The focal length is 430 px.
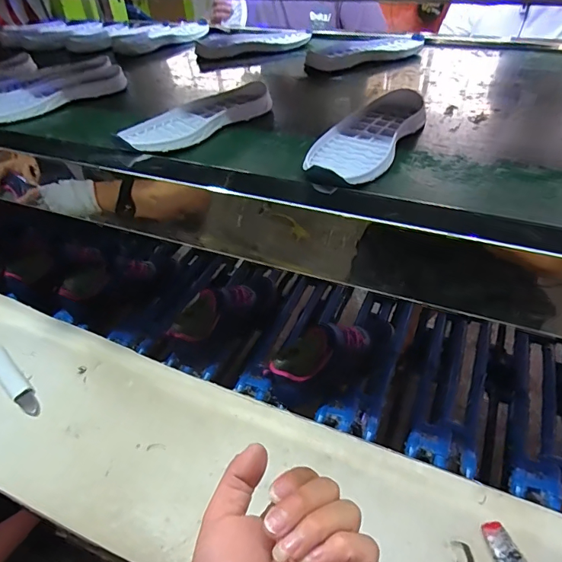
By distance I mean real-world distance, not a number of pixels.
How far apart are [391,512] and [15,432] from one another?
501mm

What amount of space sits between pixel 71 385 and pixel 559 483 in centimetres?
69.3

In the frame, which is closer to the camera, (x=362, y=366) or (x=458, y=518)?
(x=458, y=518)

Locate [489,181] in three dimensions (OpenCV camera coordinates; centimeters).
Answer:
(22.1, -10.5, 45.3)

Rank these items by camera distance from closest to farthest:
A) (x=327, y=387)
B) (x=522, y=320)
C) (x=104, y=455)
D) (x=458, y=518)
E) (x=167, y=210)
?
(x=522, y=320) < (x=458, y=518) < (x=104, y=455) < (x=327, y=387) < (x=167, y=210)

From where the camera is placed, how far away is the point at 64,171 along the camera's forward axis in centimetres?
105.0

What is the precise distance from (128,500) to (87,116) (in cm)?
58.4

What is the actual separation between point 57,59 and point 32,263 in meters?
0.425

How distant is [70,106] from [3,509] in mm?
695

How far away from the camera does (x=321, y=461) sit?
0.534 meters

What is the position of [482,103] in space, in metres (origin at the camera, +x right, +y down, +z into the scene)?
(0.290, -0.256, 0.615)

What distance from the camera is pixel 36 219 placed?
2.934 feet

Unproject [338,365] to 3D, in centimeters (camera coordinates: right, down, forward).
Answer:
(9.3, 13.7, 68.9)

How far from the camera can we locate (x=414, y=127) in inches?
21.46

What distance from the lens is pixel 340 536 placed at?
0.847ft

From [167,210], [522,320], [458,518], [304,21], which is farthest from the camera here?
[304,21]

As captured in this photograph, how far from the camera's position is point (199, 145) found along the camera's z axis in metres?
0.564

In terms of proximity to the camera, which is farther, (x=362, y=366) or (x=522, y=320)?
(x=362, y=366)

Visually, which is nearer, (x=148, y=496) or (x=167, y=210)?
(x=148, y=496)

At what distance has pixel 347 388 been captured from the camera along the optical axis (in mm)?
687

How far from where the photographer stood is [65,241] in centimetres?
88.2

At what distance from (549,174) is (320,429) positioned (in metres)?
0.403

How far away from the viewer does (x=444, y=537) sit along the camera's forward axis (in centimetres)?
46.6
